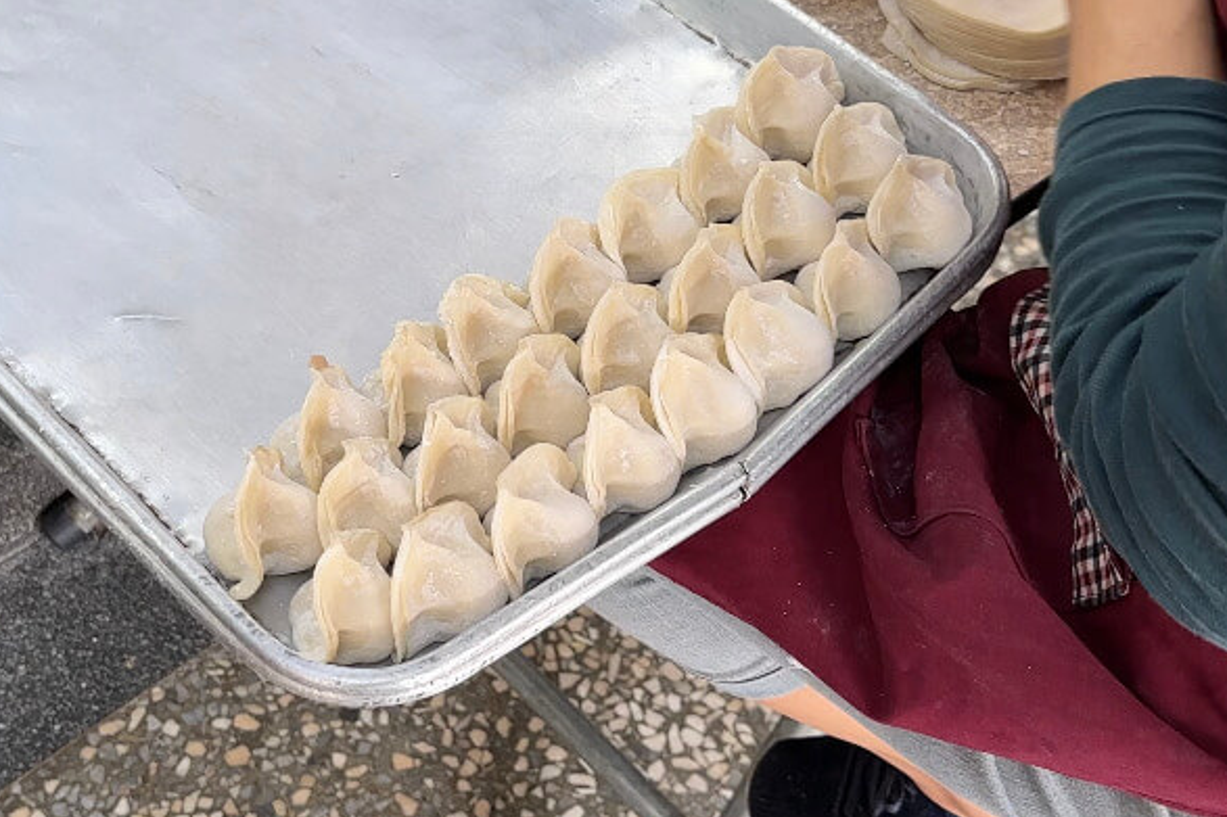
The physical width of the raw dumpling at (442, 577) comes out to 4.3 cm.
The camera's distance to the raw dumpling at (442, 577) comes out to 81.5 cm.
